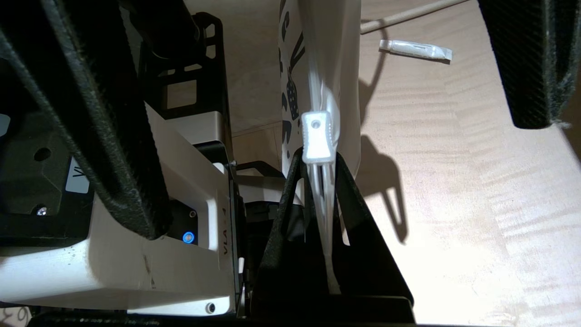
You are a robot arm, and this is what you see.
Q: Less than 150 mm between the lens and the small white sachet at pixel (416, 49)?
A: No.
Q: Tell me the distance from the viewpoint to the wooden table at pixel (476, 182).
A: Approximately 254 mm.
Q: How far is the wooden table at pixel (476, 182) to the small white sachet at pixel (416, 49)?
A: Estimated: 148 mm.
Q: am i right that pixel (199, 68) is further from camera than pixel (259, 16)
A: No.
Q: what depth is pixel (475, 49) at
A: 303 mm or so.
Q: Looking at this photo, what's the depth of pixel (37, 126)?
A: The depth is 168 mm.
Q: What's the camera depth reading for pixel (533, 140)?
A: It's roughly 258 mm from the lens.
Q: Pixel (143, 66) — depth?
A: Close to 525 mm.
